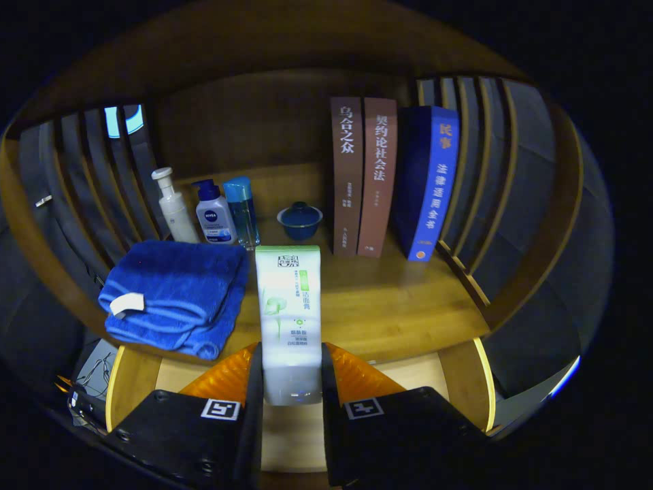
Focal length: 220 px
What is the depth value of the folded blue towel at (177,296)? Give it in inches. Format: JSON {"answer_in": 7.7}
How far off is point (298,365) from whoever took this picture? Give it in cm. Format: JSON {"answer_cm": 10.7}
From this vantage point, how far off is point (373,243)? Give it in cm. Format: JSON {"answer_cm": 34.7}
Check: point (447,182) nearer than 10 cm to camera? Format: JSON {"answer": false}
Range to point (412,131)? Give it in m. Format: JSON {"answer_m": 0.280}
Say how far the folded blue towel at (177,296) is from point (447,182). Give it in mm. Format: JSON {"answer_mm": 371}
